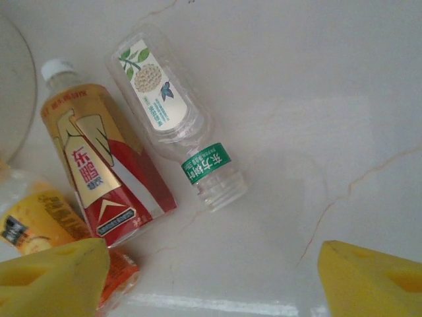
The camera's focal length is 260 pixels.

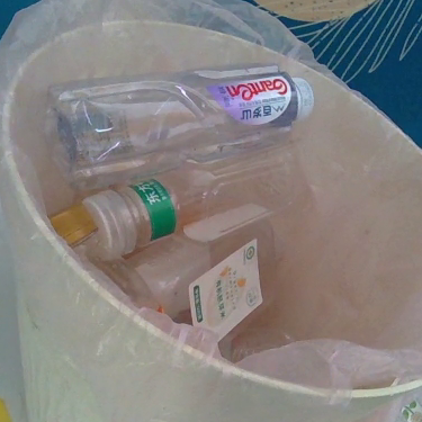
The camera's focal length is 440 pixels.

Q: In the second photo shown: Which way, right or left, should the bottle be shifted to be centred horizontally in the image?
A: right
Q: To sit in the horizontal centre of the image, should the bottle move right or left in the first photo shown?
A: right
